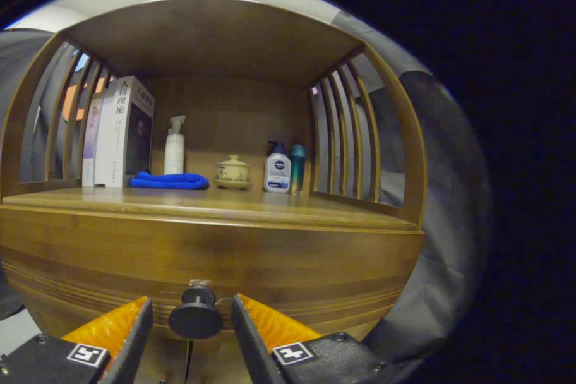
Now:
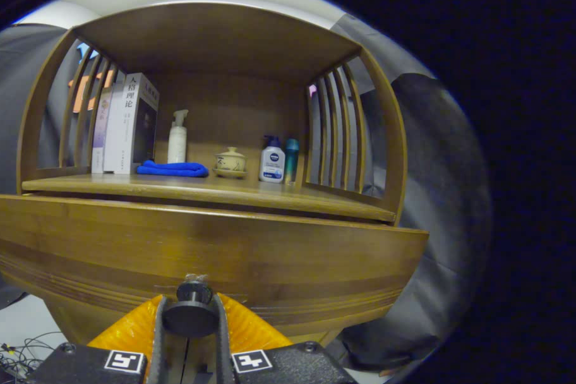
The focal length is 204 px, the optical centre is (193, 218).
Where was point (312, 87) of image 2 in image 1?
[316, 88]
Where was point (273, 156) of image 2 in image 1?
[278, 164]
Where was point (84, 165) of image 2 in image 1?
[74, 178]
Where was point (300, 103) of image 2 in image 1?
[304, 106]
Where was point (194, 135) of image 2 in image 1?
[193, 142]
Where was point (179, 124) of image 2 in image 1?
[175, 131]
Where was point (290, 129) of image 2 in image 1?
[295, 134]
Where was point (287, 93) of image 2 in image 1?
[289, 96]
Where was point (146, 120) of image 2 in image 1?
[139, 128]
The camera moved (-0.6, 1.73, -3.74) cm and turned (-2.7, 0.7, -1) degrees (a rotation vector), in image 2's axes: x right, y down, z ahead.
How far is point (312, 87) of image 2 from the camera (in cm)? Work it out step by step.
Same point in image 1: (316, 88)
Lens distortion: too large to triangulate
Depth ≈ 35.9 cm
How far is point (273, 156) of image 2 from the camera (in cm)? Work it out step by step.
Same point in image 1: (278, 164)
Lens distortion: too large to triangulate
Depth ≈ 46.2 cm
